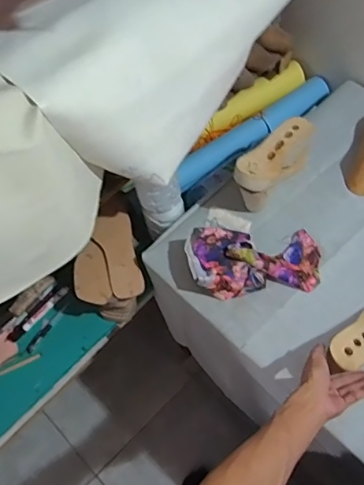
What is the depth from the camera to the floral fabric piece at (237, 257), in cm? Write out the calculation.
Opposite edges: (184, 246), (319, 277)
Real span parallel to the image plane ≈ 26.3 cm
Span in pixels = √((319 − 184)² + (277 − 246)²) = 139 px
Focal length ≈ 460 px
Distance from the camera = focal length × real span ÷ span in pixels = 460 × 26.3 ÷ 139 = 87.0 cm
